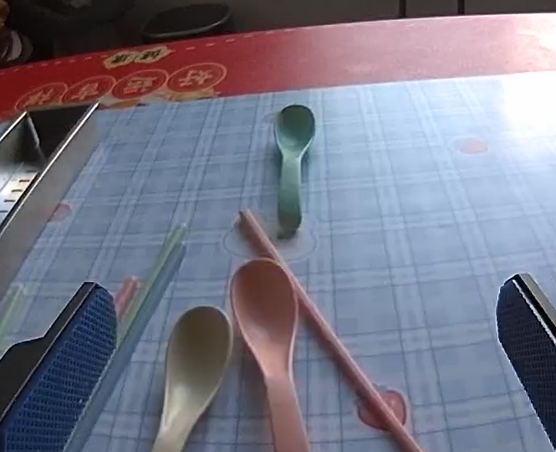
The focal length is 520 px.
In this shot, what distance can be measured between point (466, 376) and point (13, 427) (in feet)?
0.756

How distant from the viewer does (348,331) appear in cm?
28.6

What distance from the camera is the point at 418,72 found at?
528 mm

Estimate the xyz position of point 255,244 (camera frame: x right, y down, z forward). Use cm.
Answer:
(-1.5, 1.3, 35.3)

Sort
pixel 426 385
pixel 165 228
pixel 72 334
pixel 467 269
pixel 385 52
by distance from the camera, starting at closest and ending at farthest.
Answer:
pixel 72 334 → pixel 426 385 → pixel 467 269 → pixel 165 228 → pixel 385 52

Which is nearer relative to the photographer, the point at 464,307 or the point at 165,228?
the point at 464,307

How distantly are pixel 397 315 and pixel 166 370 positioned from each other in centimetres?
13.1

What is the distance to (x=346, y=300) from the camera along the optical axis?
304 mm

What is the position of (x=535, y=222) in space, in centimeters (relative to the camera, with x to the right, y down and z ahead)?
(17.7, 0.2, 32.7)

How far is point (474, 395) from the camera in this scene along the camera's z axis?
0.787ft

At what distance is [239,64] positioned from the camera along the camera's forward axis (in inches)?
23.75

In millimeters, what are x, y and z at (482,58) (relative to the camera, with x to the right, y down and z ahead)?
(235, -188, 540)

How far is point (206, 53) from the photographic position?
25.68 inches

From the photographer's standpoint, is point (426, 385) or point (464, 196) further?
point (464, 196)

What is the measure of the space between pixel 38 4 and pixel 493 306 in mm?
1180

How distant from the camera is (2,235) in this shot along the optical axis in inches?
13.06

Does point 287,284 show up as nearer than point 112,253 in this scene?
Yes

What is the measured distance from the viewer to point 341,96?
504 millimetres

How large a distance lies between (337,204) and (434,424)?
0.185 m

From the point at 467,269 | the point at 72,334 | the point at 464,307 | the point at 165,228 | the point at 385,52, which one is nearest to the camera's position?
the point at 72,334

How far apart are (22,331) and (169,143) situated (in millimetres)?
233

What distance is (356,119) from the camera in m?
0.466

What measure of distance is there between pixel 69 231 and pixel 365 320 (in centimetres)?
24.0
